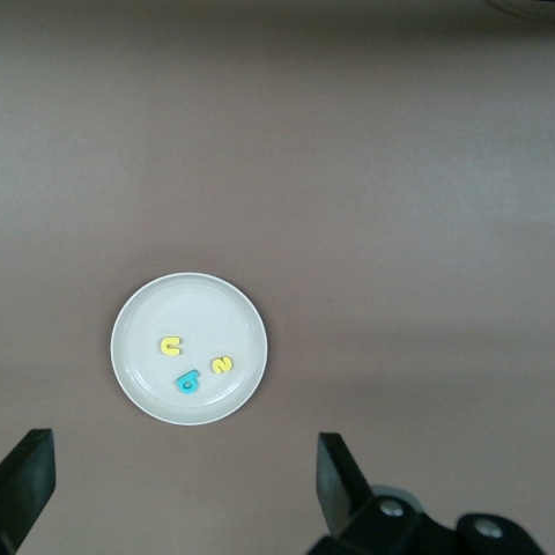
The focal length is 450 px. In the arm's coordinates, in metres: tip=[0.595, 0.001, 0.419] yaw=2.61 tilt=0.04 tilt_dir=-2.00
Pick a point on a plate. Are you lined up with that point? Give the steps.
Plate: at (189, 340)
Going straight down, the gripper lands at: (209, 300)
Offset right in the picture ≈ -0.027 m
Offset up in the picture ≈ -0.052 m
Picture right, in the arm's axes = (cos(yaw), sin(yaw)) = (cos(2.61), sin(2.61)) = (-0.862, 0.507)
Picture up, in the arm's axes = (-sin(yaw), cos(yaw)) = (-0.507, -0.862)
Move = offset right × picture right + offset up × picture up = -0.027 × (-0.862, 0.507) + (-0.052) × (-0.507, -0.862) = (0.050, 0.031) m
New position = tip + move = (0.595, 0.001) + (0.050, 0.031) = (0.645, 0.032) m
Distance to move = √(0.050² + 0.031²) = 0.059 m
Lined up (within 0.02 m)? 0.059 ≥ 0.02, so no
